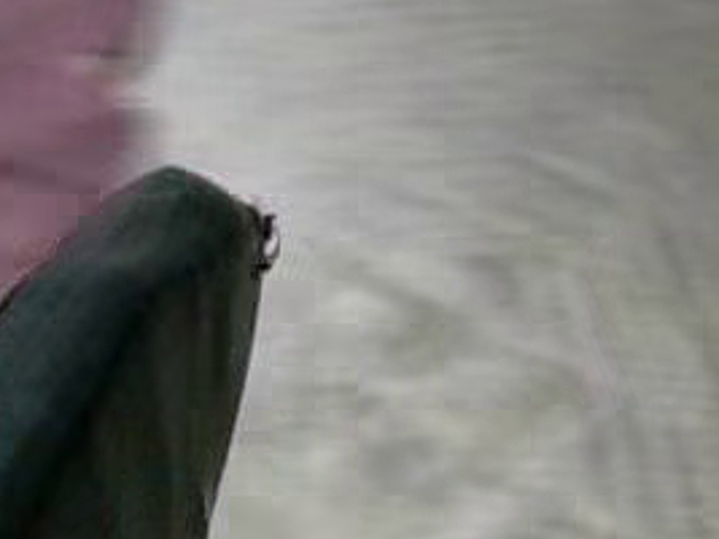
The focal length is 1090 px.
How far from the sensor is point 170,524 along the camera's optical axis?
0.278ft

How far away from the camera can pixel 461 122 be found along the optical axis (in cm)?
90.1

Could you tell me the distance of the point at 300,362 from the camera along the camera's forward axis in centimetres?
68.3

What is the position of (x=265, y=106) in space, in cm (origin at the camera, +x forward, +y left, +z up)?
(92.2, 7.6, 13.5)

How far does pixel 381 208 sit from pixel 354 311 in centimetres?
11.5

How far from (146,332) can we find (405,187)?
0.758m

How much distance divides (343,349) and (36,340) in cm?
62.2

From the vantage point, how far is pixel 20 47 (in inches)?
37.40

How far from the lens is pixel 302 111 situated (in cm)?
91.4

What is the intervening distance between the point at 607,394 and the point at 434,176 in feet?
0.831

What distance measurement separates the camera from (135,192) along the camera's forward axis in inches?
3.68

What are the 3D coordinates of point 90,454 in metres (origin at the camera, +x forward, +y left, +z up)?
(0.070, 0.016, -0.011)

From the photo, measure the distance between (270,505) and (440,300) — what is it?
0.629 feet

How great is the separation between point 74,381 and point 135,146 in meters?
0.813

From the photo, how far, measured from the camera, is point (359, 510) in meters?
0.593

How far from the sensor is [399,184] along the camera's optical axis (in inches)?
32.83

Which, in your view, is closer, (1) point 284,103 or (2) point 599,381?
(2) point 599,381

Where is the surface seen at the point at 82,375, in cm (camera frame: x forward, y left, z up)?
(7.1, 1.7, -0.6)

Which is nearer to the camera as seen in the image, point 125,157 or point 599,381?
point 599,381

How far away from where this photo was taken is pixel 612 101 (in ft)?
3.042

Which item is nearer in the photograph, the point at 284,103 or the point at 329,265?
the point at 329,265
